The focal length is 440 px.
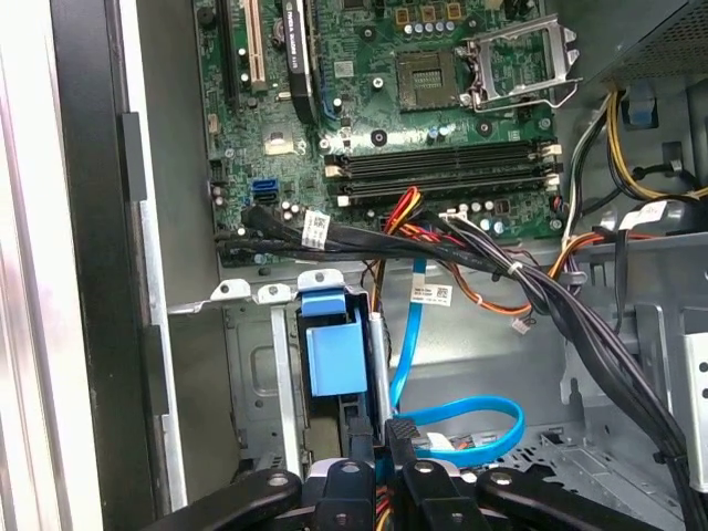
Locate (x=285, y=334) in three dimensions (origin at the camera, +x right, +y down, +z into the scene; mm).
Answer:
(-25, 25, 171)

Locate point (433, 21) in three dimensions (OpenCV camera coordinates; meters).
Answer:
(0.058, -0.176, 0.308)

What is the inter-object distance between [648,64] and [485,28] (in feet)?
0.36

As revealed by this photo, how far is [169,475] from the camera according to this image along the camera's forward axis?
0.15 metres

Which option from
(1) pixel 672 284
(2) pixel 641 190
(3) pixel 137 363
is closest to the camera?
(3) pixel 137 363

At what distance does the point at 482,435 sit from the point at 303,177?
0.23 m

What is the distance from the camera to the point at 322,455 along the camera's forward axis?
6.76 inches

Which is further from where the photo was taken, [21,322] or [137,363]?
[21,322]

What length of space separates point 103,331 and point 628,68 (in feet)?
1.02

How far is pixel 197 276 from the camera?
0.826 feet

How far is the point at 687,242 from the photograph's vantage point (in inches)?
7.69

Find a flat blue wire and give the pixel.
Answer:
(518, 427)

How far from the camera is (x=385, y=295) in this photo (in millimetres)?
321

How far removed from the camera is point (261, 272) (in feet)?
1.04

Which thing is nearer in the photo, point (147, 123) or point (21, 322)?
point (147, 123)

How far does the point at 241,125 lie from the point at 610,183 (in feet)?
0.88

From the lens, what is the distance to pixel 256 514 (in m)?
0.09

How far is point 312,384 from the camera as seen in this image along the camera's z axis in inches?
6.57
